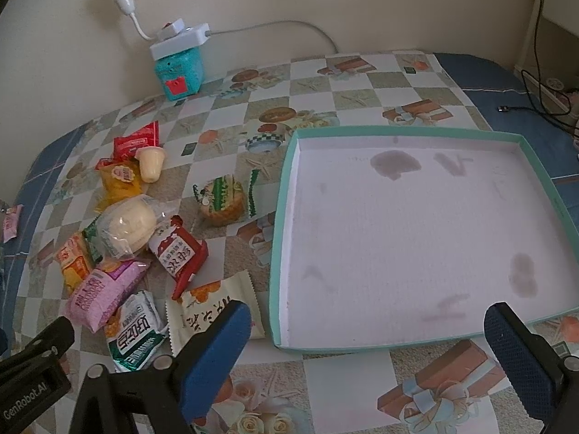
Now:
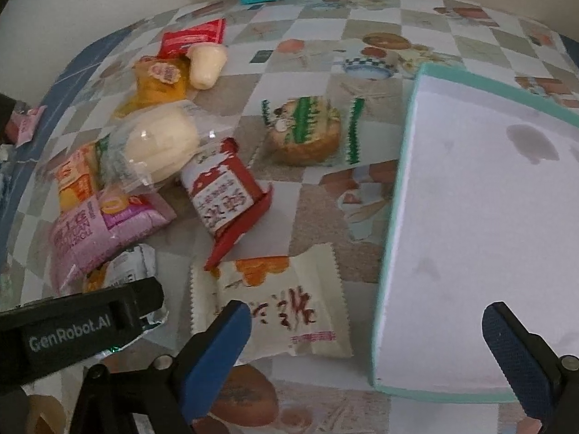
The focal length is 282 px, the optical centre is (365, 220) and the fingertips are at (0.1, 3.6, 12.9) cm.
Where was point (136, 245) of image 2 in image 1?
[137, 289]
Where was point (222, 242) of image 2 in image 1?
[181, 280]
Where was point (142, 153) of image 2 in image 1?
[122, 233]
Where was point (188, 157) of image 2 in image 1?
[151, 232]
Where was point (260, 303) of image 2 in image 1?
[207, 311]
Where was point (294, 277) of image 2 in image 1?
[225, 292]
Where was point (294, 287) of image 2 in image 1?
[225, 297]
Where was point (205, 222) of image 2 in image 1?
[168, 270]
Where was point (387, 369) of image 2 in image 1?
[294, 341]
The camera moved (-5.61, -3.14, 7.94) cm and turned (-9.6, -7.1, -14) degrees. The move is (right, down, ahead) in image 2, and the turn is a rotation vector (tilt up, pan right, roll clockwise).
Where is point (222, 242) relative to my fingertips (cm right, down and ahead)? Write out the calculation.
Same point in image 1: (181, 280)
Lens distortion: large, but it mostly cancels out here
Without the rotation = (181, 280) rotated by (9.6, 7.1, 14) degrees = (226, 191)
Disparity in y = 191 − 242 = -51 px
Pixels from centre = 191 − 220 = -29 px
Depth = (focal length × move down − pixels from centre × move ahead) ÷ disparity = (282 × (-3.14) − (-29) × 7.94) ÷ (-51) = (-885.48 − (-230.26)) ÷ (-51) = -655.22 ÷ (-51) = 12.8 cm
Right of the camera ≈ -7.1 cm
Down from the camera ≈ 1.1 cm
From the fingertips = (right, down, depth) − fingertips = (-7.1, 1.1, 12.8) − (0.1, 3.6, 12.9) = (-7.2, -2.5, -0.1) cm
Would the fingertips close on that exact spot? no
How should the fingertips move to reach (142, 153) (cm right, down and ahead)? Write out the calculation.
Same point in image 1: (122, 233)
Lens distortion: too large to triangulate
Depth ≈ 12.6 cm
Right of the camera ≈ -13.4 cm
Down from the camera ≈ -4.0 cm
From the fingertips = (right, down, depth) − fingertips = (-13.4, -4.0, 12.6) − (0.1, 3.6, 12.9) = (-13.5, -7.6, -0.3) cm
Would the fingertips close on that exact spot? no
